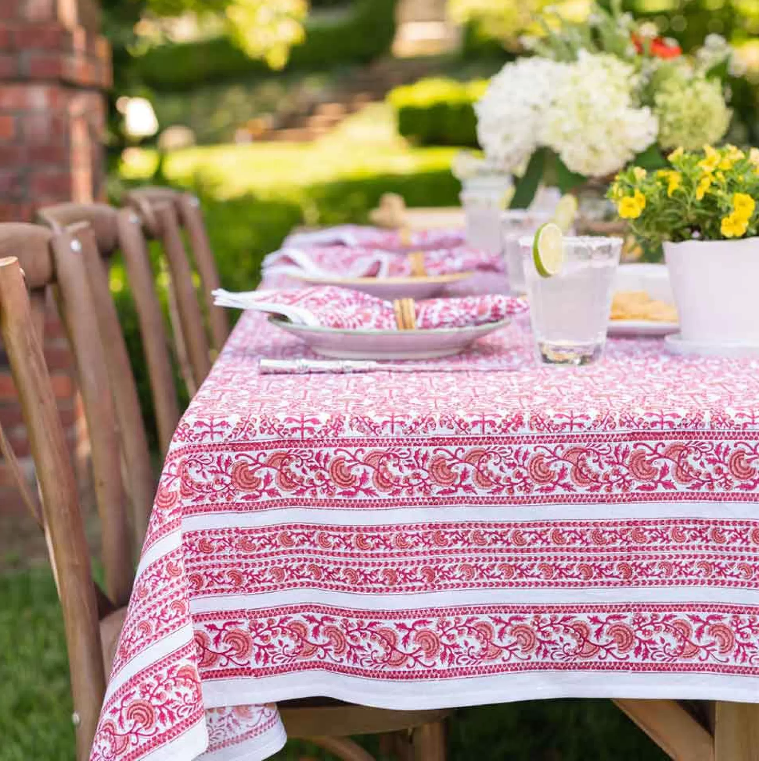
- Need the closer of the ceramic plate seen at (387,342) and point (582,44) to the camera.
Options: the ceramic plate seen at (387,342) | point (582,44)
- the ceramic plate seen at (387,342)
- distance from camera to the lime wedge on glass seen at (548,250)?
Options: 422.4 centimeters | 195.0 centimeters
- 195.0 centimeters
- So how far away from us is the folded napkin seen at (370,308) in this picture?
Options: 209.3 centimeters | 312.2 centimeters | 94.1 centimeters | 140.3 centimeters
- 209.3 centimeters
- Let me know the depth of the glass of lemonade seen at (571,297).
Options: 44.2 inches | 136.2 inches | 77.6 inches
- 77.6 inches
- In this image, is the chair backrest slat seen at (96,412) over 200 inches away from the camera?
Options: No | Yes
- No
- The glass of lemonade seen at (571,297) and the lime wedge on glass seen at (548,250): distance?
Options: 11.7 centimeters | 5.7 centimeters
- 5.7 centimeters
